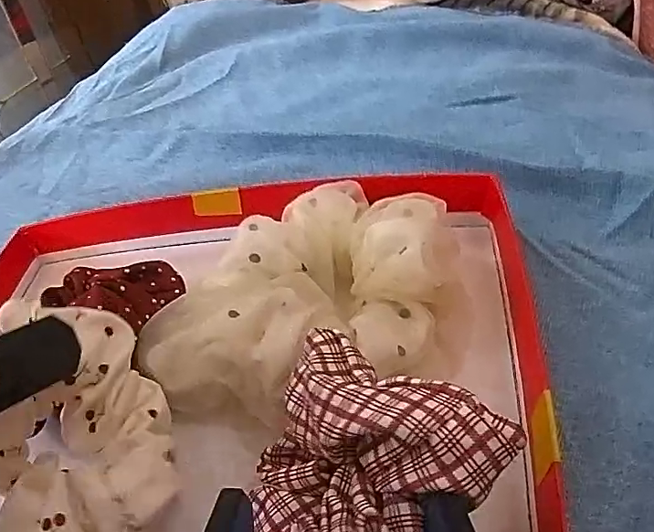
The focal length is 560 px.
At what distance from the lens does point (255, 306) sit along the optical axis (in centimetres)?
18.7

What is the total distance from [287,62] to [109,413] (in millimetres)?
361

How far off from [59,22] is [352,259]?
91.5 centimetres

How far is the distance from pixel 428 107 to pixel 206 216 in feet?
0.566

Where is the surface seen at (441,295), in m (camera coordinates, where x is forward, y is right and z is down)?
(0.198, 0.041, 0.010)

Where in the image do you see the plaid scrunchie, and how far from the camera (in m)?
(374, 461), 0.125 m

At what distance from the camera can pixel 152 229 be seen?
28.8 centimetres

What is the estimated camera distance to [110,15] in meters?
0.929

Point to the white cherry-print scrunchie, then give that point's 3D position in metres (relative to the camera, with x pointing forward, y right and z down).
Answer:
(91,461), at (0.157, -0.075, 0.059)

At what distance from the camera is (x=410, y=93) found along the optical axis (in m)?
0.378

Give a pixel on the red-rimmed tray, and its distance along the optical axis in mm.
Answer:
(526, 338), 183 mm

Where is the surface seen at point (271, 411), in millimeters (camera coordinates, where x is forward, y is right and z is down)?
(171, -18, 45)

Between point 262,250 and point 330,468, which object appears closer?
point 330,468

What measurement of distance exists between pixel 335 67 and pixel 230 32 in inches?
5.88

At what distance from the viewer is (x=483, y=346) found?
19.9 cm

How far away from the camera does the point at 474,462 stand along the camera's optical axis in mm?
117

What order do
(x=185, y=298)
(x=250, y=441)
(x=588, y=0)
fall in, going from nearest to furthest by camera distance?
1. (x=250, y=441)
2. (x=185, y=298)
3. (x=588, y=0)

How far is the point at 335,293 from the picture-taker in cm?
20.3

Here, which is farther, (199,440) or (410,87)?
(410,87)

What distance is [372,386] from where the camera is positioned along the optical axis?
0.133 metres
